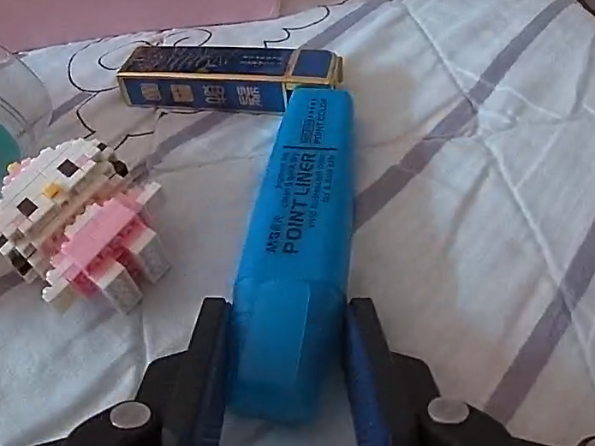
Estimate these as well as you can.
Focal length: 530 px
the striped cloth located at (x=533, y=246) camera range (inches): 5.1
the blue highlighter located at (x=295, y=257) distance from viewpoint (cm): 11.6
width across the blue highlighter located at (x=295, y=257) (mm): 24
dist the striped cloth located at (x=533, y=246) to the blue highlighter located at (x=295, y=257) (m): 0.065
